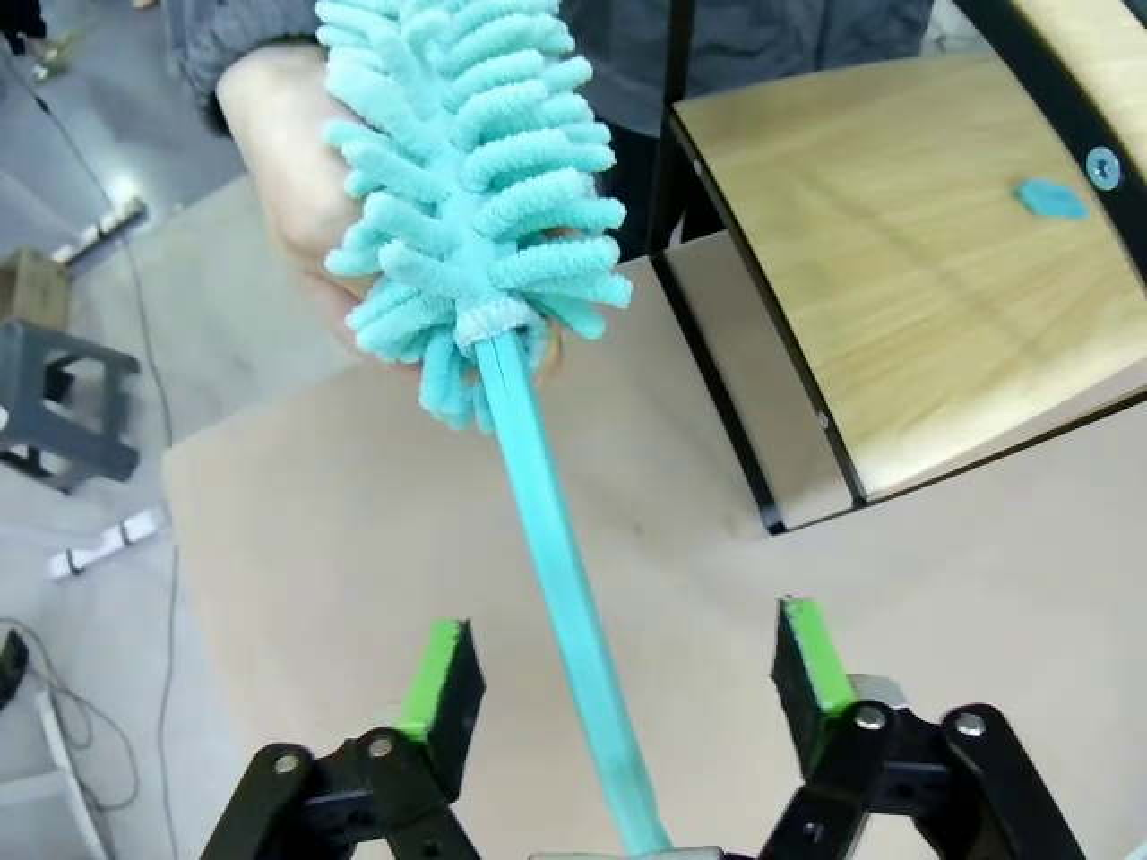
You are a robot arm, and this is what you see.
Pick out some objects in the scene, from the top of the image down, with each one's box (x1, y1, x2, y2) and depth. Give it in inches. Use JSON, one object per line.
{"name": "wooden shelf", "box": [677, 54, 1147, 496], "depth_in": 9.9}
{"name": "small blue object", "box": [1016, 179, 1088, 220], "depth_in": 10.2}
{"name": "gray plastic stool", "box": [0, 319, 140, 494], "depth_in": 43.1}

